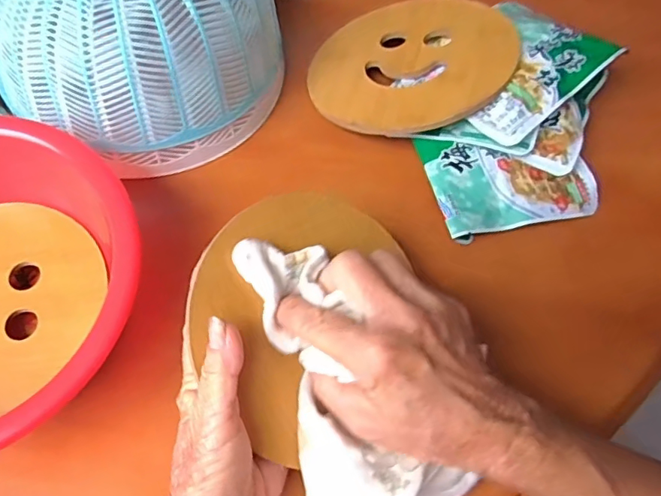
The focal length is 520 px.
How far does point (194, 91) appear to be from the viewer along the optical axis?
1.262 ft

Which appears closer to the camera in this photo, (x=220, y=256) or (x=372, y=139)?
(x=220, y=256)

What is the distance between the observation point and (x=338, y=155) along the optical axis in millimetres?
441

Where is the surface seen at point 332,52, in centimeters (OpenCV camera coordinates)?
(-0.3, -16.8, 48.8)

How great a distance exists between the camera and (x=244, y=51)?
399mm

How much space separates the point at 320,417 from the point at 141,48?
26.8 centimetres

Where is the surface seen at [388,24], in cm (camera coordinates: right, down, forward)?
(4.5, -19.2, 49.9)

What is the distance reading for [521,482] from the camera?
0.805 ft

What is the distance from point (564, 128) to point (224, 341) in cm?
32.6

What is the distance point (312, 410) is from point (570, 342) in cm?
19.7

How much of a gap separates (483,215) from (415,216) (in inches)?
1.87

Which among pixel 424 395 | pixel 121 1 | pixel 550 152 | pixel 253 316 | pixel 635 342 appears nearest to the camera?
pixel 424 395

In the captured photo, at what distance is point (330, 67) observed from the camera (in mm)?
477

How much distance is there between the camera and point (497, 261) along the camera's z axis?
15.85 inches

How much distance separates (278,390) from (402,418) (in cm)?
7.7

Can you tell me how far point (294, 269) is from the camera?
302 mm

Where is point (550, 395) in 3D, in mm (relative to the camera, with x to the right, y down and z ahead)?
(141, 99, 357)

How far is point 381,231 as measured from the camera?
1.163 feet

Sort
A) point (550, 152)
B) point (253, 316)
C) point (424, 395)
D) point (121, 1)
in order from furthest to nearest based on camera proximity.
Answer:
point (550, 152), point (121, 1), point (253, 316), point (424, 395)

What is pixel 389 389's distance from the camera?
0.244m

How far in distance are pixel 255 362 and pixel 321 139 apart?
22.3 centimetres

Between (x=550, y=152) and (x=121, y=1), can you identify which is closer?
(x=121, y=1)

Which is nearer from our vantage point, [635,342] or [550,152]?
[635,342]
